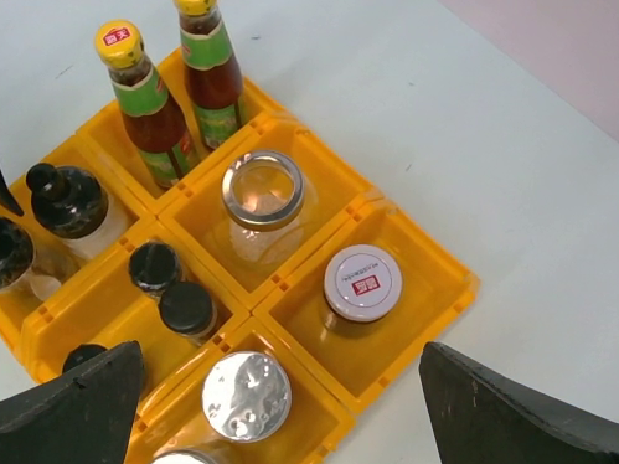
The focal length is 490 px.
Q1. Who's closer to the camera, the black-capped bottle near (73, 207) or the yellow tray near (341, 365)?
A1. black-capped bottle

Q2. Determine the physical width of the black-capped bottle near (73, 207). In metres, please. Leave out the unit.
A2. 0.056

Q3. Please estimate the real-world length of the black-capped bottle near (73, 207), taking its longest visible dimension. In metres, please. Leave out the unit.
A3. 0.086

